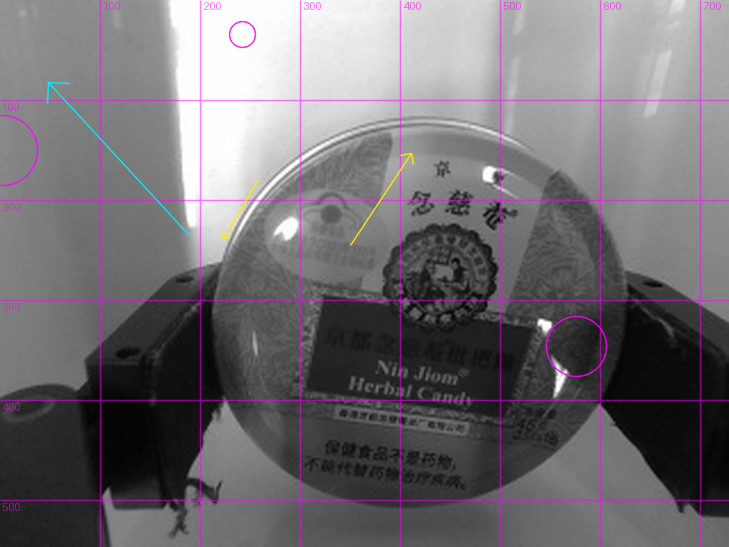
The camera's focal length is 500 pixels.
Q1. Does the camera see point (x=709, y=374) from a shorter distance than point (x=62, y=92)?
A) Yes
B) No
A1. A)

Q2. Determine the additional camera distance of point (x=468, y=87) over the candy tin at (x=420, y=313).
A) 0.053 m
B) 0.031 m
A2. A)

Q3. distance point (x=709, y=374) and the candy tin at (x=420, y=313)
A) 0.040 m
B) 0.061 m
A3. A)

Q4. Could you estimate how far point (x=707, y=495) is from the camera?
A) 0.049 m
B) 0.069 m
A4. B)

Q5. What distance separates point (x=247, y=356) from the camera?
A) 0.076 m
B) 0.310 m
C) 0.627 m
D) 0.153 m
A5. A)

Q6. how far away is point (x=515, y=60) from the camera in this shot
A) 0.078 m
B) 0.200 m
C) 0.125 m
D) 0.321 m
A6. C)

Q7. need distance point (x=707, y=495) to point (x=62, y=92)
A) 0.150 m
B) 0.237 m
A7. A)

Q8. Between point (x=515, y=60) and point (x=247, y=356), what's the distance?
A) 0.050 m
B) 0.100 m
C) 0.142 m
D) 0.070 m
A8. B)

